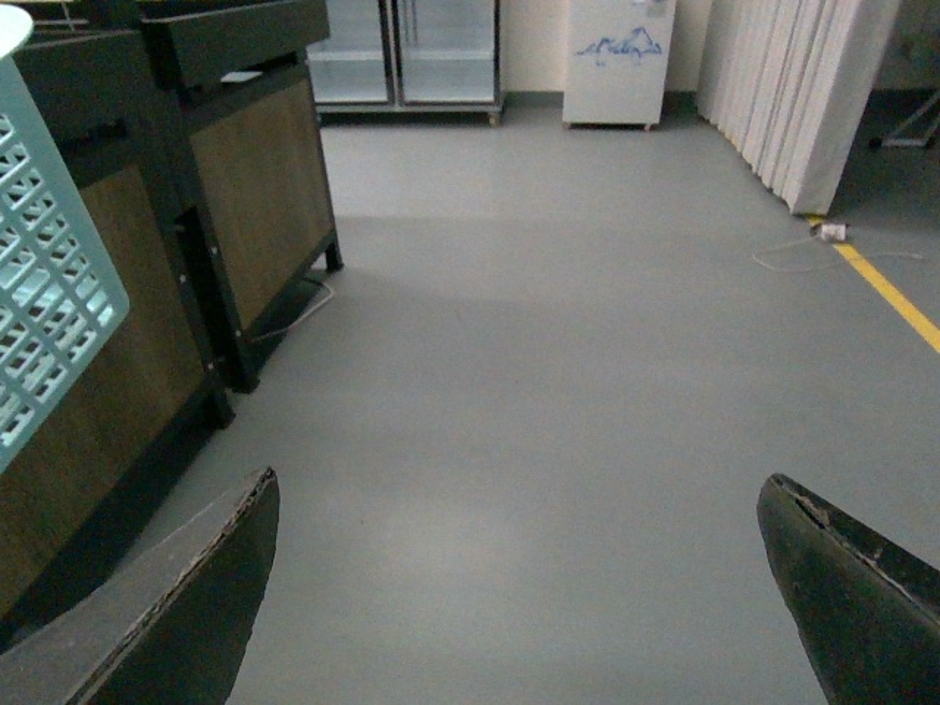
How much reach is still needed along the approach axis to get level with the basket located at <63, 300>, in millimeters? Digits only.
258

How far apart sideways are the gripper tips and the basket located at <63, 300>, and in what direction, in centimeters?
left: 26.5

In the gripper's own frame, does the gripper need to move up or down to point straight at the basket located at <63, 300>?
down

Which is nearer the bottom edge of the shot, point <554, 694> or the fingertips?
point <554, 694>

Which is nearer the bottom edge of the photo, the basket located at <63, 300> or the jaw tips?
the jaw tips

